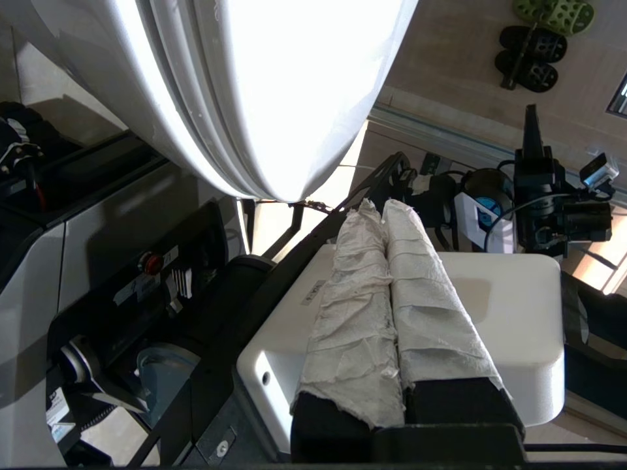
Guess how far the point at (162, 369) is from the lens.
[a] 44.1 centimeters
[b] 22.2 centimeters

[a]

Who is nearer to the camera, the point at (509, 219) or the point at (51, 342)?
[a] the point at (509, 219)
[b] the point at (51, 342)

[b]

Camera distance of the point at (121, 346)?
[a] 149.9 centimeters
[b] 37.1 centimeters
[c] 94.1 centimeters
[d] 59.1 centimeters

[d]

